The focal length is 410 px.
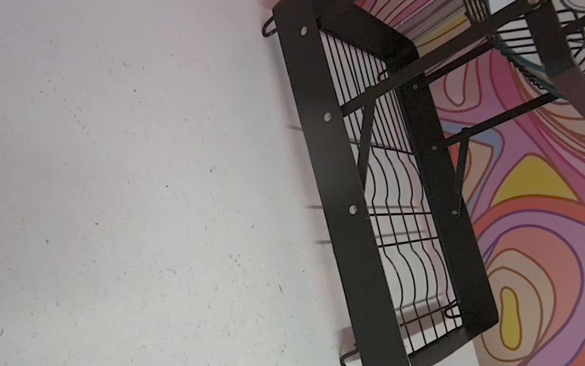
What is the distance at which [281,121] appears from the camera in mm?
485

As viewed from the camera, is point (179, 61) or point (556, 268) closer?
point (179, 61)

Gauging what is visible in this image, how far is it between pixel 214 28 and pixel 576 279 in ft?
1.976

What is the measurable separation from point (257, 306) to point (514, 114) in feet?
1.426

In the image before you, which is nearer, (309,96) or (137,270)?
(137,270)

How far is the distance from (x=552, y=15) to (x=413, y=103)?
34.3 centimetres

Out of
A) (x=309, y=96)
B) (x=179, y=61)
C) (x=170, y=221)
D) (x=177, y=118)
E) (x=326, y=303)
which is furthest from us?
(x=309, y=96)

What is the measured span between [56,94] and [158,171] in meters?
0.089

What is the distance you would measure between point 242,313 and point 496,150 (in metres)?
0.570

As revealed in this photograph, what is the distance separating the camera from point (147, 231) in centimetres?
30.5

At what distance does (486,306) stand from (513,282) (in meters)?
0.138

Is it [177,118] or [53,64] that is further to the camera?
[177,118]

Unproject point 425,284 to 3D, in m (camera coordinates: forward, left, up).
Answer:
(0.569, -0.176, -0.131)

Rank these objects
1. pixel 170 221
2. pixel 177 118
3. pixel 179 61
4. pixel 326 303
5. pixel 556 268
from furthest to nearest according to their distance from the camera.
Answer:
1. pixel 556 268
2. pixel 326 303
3. pixel 179 61
4. pixel 177 118
5. pixel 170 221

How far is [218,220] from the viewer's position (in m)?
0.362

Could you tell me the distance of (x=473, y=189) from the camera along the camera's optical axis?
75.8 centimetres

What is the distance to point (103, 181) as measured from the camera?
0.961 feet

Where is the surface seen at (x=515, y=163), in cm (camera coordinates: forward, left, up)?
(72.4, -35.3, 2.2)

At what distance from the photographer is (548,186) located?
27.03 inches

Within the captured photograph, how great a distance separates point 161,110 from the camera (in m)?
0.360

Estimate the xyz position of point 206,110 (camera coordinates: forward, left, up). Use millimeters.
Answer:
(402, 84, 63)

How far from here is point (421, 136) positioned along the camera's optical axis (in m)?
0.665

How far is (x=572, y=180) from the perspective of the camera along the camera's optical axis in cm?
66.9
